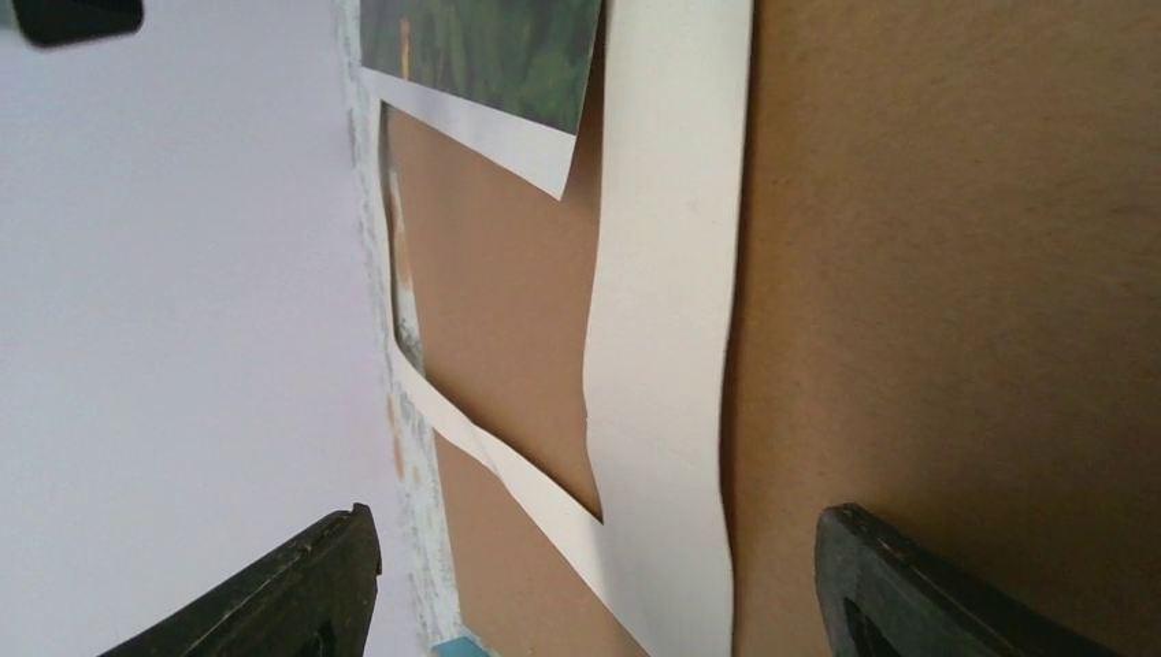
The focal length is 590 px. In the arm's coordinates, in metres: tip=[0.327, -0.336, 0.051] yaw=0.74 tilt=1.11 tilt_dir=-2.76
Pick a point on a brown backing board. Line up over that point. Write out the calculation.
Brown backing board: pixel (945, 372)
Where the gripper would land: (767, 496)
Offset right in the picture ≈ 0.032 m
Offset up in the picture ≈ 0.029 m
Picture right, in the arm's axes = (cos(yaw), sin(yaw)) = (cos(0.74), sin(0.74)) = (0.738, 0.674)
Picture up, in the arm's axes = (-sin(yaw), cos(yaw)) = (-0.674, 0.738)
Move = offset right · picture right + offset up · picture up = 0.032 · (0.738, 0.674) + 0.029 · (-0.674, 0.738) = (0.004, 0.043) m
Target = tip + move = (0.327, -0.336) + (0.004, 0.043) = (0.331, -0.293) m
Length of the move = √(0.004² + 0.043²) = 0.043 m
Lined up already (within 0.02 m)? 0.043 ≥ 0.02, so no
